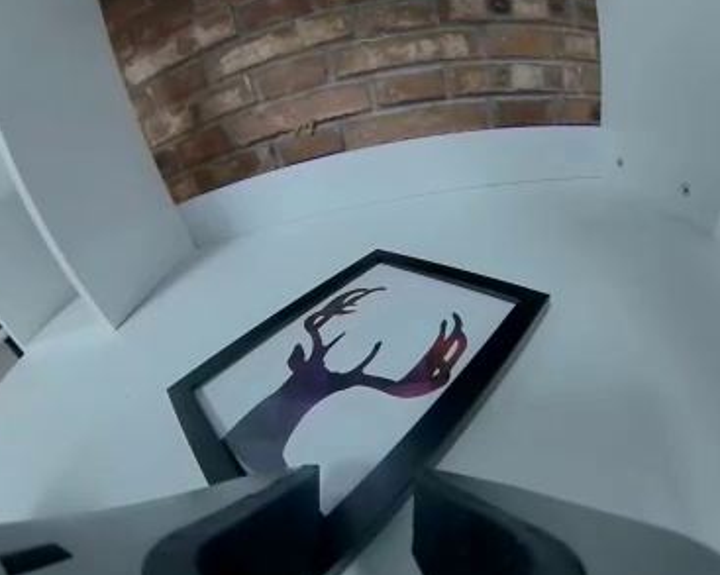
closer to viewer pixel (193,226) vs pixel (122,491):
pixel (122,491)
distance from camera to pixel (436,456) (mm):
116
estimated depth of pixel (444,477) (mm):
85
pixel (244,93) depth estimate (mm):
437
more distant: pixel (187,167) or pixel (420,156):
pixel (187,167)
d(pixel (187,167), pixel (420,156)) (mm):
413
